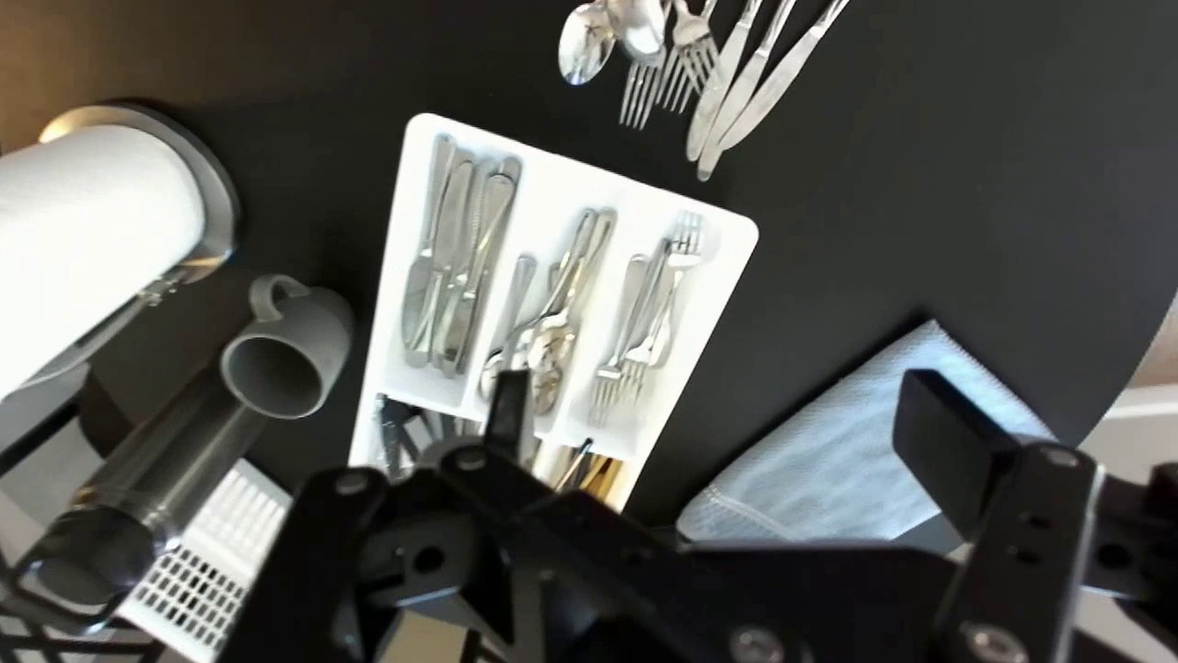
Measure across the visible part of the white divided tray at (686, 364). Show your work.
Physical size ≈ 29.1 cm
Edge pixels: (378, 284), (686, 383)
Size in pixels = √((686 − 378)² + (383 − 284)²) = 324 px
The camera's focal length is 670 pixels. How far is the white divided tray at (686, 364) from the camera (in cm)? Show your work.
Distance = focal length × physical size / size in pixels = 670 × 29.1 / 324 = 60.2 cm
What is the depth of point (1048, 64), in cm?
50.0
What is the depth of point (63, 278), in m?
0.446
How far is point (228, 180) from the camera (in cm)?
59.2
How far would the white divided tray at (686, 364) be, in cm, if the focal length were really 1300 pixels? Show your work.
Distance = focal length × physical size / size in pixels = 1300 × 29.1 / 324 = 116.8 cm
